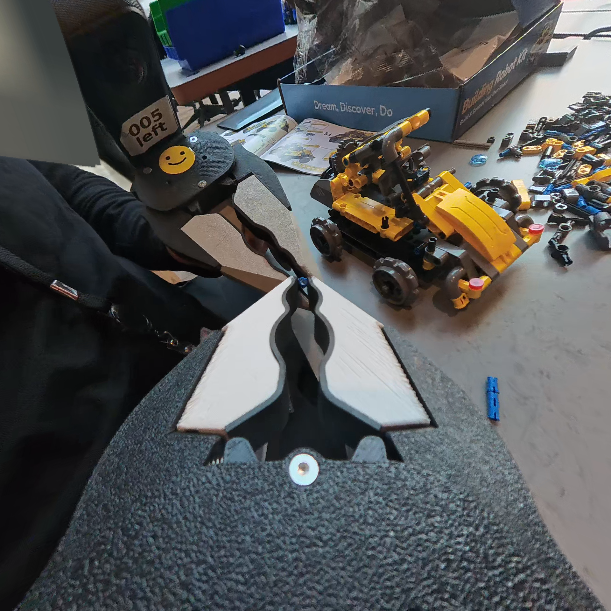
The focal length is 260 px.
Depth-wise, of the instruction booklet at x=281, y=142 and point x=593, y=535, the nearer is point x=593, y=535.
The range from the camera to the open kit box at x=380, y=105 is 0.338 m.
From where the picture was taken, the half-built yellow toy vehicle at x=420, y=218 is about 0.173 m away.
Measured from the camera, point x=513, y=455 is 0.132 m away.
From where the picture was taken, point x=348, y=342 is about 0.090 m away.
